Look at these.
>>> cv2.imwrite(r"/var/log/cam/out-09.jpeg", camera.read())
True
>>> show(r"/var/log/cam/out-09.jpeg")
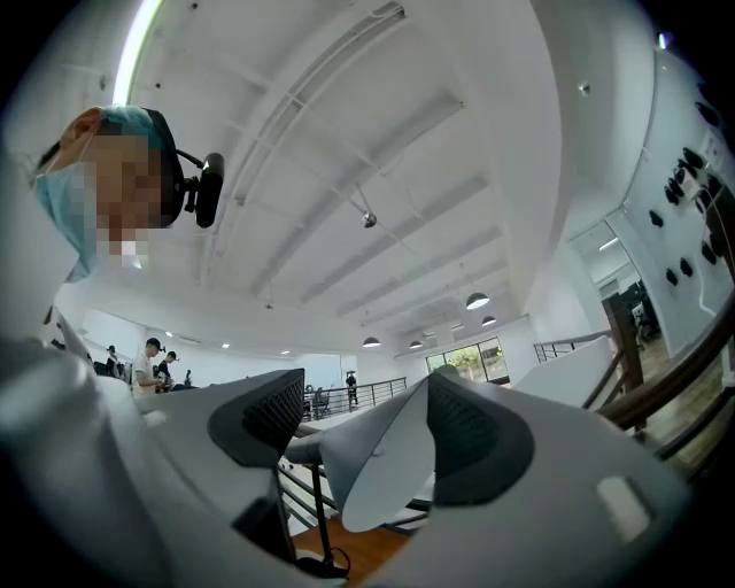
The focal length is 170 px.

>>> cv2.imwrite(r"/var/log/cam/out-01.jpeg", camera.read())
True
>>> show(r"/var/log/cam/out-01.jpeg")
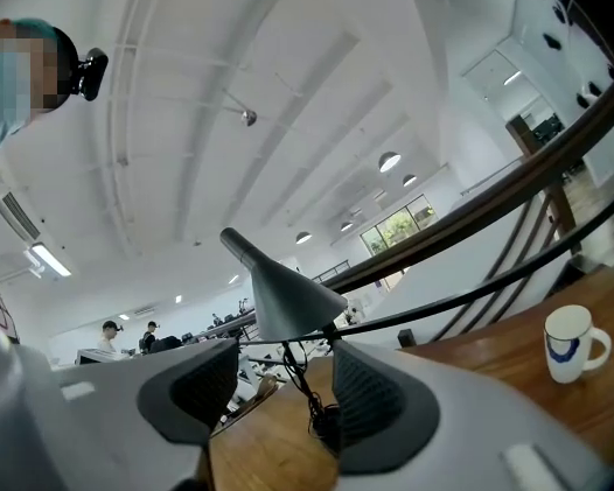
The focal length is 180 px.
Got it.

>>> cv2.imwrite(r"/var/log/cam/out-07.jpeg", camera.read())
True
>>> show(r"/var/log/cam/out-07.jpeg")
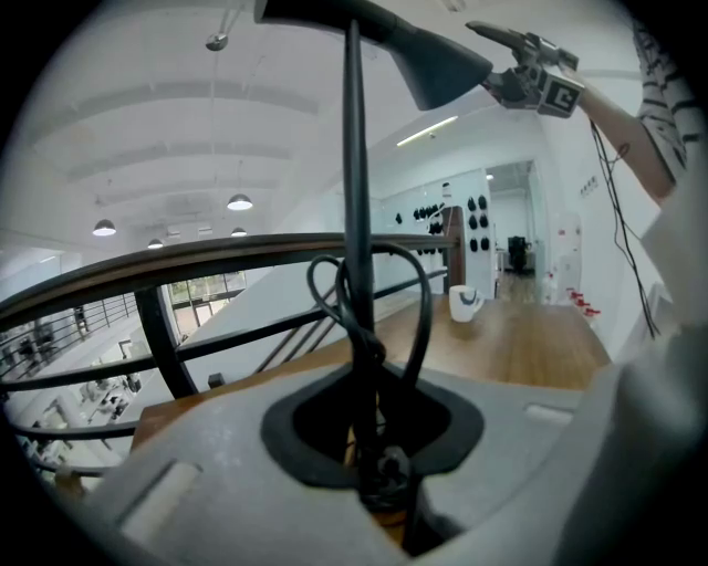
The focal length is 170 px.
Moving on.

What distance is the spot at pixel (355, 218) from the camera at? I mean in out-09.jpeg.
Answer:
10.7 ft
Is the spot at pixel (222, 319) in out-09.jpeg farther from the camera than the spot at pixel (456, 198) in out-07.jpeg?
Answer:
yes
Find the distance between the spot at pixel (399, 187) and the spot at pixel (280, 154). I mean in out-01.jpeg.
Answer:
17.2 ft
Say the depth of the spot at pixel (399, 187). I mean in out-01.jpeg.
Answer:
22.5 ft
